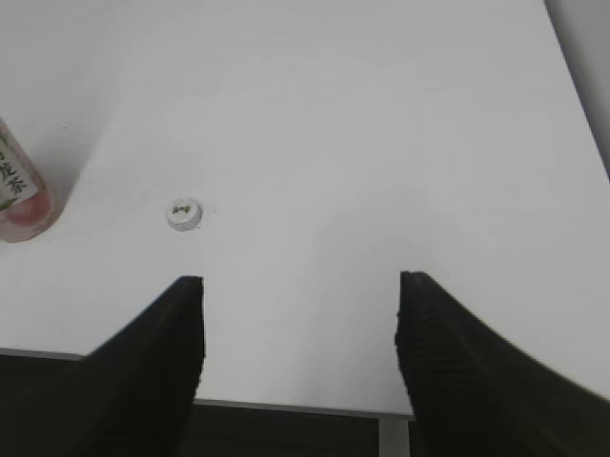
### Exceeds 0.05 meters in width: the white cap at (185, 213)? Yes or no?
no

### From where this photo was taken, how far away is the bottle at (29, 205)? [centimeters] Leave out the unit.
37.5

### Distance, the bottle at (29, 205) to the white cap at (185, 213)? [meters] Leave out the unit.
0.120

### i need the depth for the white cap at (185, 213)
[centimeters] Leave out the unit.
40.0

